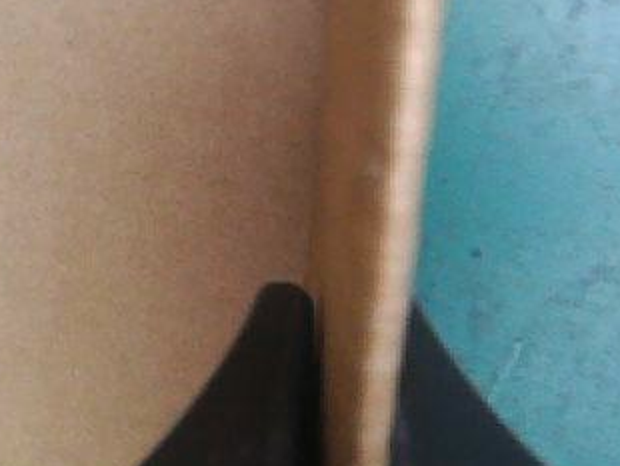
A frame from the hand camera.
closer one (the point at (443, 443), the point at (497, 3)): the point at (443, 443)
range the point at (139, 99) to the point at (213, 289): 0.037 m
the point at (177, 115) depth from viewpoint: 0.171 m
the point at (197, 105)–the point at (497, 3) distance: 0.055 m
